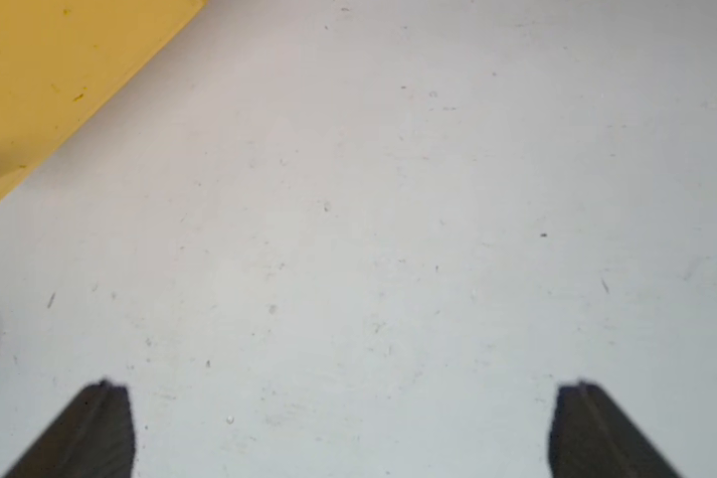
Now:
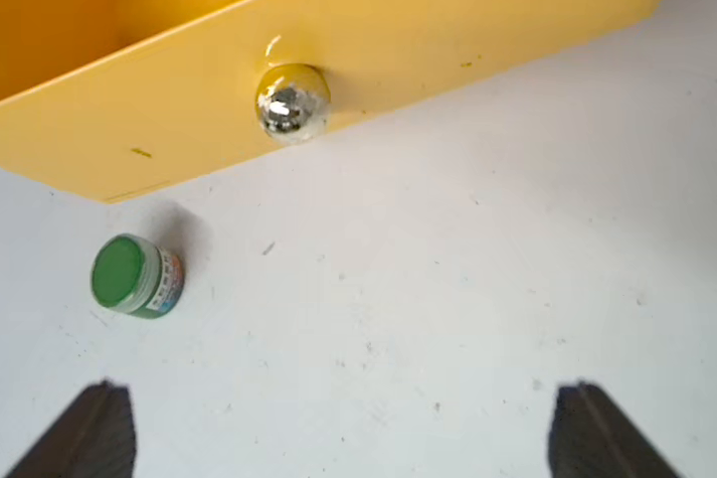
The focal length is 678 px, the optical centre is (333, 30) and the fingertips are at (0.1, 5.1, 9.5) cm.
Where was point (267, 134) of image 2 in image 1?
out of view
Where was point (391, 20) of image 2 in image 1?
out of view
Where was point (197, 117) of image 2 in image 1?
out of view
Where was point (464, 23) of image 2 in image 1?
[44, 73]
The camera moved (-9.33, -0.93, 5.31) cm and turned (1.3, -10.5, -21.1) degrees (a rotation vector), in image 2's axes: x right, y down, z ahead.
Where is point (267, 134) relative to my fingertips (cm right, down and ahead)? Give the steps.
Same point in image 1: out of view, so can't triangulate
Estimated depth ≈ 20.0 cm
Right of the camera ≈ -1.9 cm
Down from the camera ≈ 2.9 cm
Offset = (right, down, depth) − fingertips = (-1.9, 2.9, 20.0) − (0.1, 5.1, 9.5) = (-2.0, -2.2, 10.5) cm
Between the fingers? no
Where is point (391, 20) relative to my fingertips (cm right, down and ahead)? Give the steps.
Same point in image 1: out of view, so can't triangulate
Estimated depth ≈ 19.0 cm
Right of the camera = (x − centre x) × depth ÷ focal length = (391 − 333) × 19.0 ÷ 678 = 1.6 cm
Down from the camera = (y − centre y) × depth ÷ focal length = (20 − 30) × 19.0 ÷ 678 = -0.3 cm
Offset = (right, down, depth) − fingertips = (1.6, -0.3, 19.0) − (0.1, 5.1, 9.5) = (1.5, -5.4, 9.5) cm
Between the fingers? no
